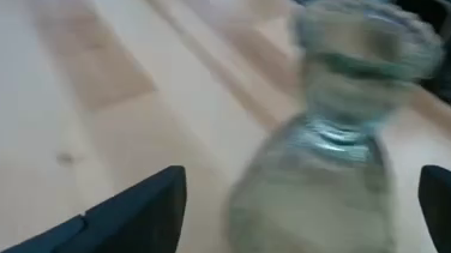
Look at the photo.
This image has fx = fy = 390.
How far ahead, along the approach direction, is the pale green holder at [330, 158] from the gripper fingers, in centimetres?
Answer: 2.0 cm
